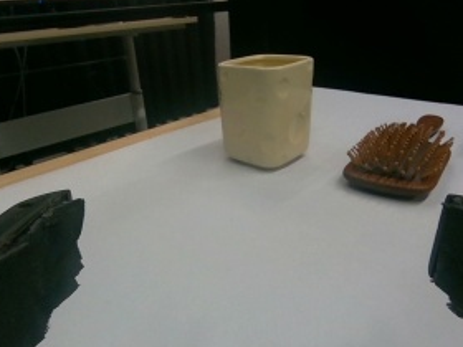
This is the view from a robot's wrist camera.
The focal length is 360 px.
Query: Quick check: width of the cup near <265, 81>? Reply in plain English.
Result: The true width of the cup near <265, 81> is 98 mm.
